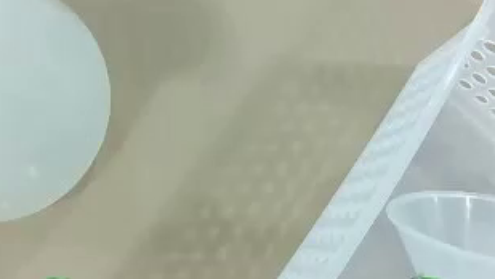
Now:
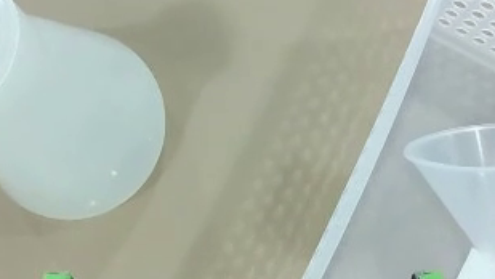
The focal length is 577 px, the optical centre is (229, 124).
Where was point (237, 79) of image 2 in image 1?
[204, 85]
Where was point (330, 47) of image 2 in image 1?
[317, 70]
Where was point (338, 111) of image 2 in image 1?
[313, 146]
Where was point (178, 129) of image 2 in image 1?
[122, 130]
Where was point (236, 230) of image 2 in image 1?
[169, 264]
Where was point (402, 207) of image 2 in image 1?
[363, 269]
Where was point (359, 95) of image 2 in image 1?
[339, 132]
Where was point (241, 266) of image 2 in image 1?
out of view
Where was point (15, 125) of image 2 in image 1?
out of view
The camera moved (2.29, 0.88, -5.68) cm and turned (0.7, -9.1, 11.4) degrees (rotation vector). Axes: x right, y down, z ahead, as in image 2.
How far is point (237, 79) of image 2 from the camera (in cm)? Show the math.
Same point in image 1: (204, 85)
Lens distortion: small
With the camera's turn undone = (204, 85) rotated by (-0.7, 9.1, -11.4) degrees = (289, 88)
Shift in x = 289 - 237 = 52 px
Pixels from centre = 289 - 229 = 60 px
Depth = (focal length * move right - pixels from centre * move ahead) / shift = (577 * 2.29 - 60 * (-5.68)) / 52 = (1321.33 - (-340.8)) / 52 = 1662.13 / 52 = 32.0 cm
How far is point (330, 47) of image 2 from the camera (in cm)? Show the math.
Same point in image 1: (317, 70)
Lens distortion: small
With the camera's turn undone = (317, 70) rotated by (-0.7, 9.1, -11.4) degrees = (401, 49)
Shift in x = 401 - 330 = 71 px
Pixels from centre = 401 - 229 = 172 px
Depth = (focal length * move right - pixels from centre * move ahead) / shift = (577 * 2.29 - 172 * (-5.68)) / 71 = (1321.33 - (-976.96)) / 71 = 2298.29 / 71 = 32.4 cm
